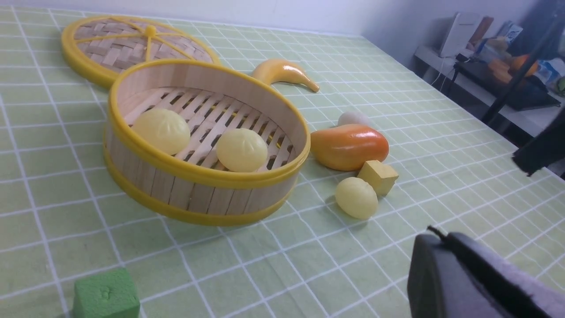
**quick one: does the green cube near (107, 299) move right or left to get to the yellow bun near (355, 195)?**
right

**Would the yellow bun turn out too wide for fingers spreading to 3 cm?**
yes

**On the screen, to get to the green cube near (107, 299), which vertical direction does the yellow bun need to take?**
down

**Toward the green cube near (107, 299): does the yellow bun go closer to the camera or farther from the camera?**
closer

